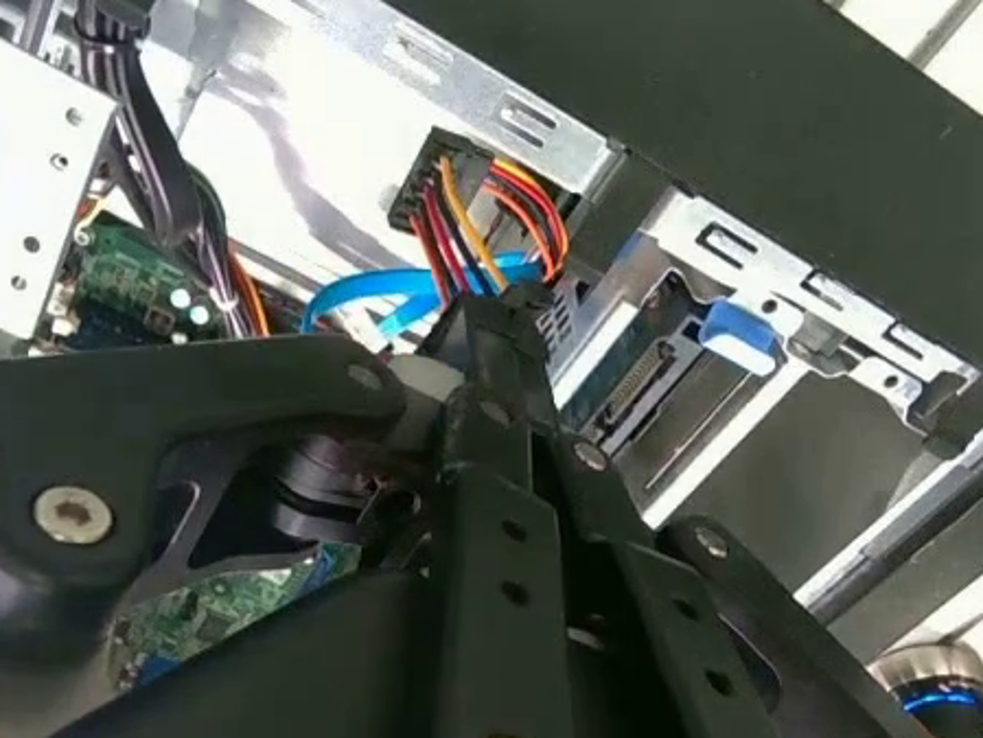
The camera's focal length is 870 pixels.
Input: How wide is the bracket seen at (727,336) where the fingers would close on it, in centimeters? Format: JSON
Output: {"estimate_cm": 1.2}
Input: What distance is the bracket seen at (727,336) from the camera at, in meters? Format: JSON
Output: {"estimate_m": 0.183}
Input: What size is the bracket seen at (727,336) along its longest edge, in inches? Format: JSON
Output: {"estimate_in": 0.8}
